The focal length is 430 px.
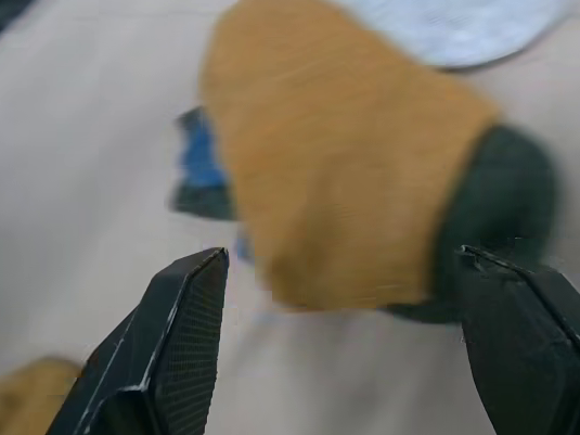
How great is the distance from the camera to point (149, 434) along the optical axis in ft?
0.20

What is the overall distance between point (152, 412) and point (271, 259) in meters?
0.06

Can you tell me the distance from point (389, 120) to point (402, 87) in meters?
0.02

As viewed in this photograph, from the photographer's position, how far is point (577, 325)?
0.06 m

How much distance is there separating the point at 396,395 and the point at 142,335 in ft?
0.27

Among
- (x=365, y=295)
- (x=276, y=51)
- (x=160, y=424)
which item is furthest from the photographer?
(x=276, y=51)

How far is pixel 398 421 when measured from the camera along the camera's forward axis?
0.376ft

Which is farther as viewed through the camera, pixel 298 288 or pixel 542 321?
pixel 298 288

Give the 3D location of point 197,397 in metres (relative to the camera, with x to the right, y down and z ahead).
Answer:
(-0.016, 0.032, 0.075)

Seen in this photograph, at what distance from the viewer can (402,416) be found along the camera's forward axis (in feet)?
0.38

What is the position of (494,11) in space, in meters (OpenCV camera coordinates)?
(0.079, -0.080, 0.163)

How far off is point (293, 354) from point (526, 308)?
8.8 centimetres

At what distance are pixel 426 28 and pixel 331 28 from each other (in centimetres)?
4.4

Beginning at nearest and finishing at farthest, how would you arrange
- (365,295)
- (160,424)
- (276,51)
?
(160,424) < (365,295) < (276,51)

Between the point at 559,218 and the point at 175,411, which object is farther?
the point at 559,218

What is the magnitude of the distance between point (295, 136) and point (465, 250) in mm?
60

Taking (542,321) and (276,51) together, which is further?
(276,51)

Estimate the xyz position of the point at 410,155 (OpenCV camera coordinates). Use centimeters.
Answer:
(3.3, -1.7, 11.8)

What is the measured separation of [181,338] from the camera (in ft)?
0.23

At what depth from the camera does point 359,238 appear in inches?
4.25

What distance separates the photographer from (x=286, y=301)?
0.375ft

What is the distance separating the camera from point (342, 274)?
0.361 feet

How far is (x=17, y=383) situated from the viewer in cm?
17.4
